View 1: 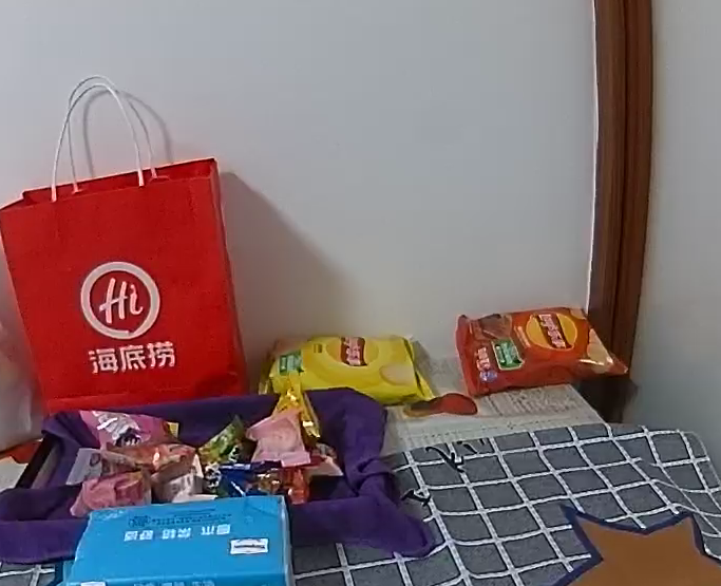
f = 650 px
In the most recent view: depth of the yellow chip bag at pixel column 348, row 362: 29 inches
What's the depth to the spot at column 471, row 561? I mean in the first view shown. 18 inches
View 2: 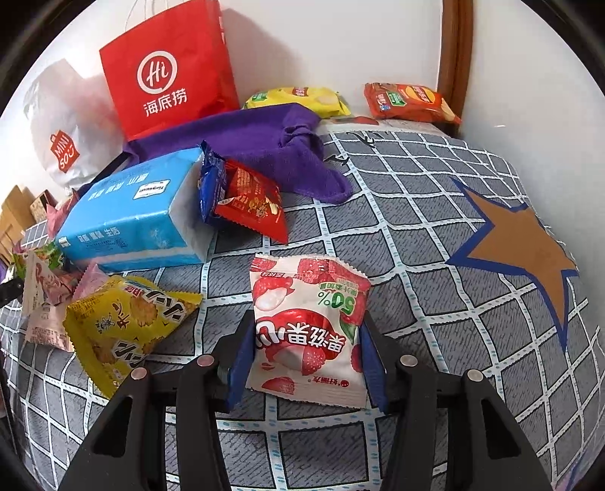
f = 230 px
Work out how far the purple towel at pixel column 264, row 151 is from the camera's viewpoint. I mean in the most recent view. 7 inches
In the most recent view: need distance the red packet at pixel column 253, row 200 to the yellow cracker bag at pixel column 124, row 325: 4 inches
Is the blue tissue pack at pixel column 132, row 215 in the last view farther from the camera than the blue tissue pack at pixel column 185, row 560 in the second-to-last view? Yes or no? No
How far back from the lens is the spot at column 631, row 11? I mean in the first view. 26 inches
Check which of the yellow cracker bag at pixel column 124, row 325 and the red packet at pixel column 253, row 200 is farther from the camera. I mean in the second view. The red packet
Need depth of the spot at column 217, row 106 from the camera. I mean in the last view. 12 inches
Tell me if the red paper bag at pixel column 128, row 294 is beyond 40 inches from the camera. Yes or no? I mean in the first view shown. No
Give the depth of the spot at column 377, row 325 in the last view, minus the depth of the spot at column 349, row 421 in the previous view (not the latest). -20 inches
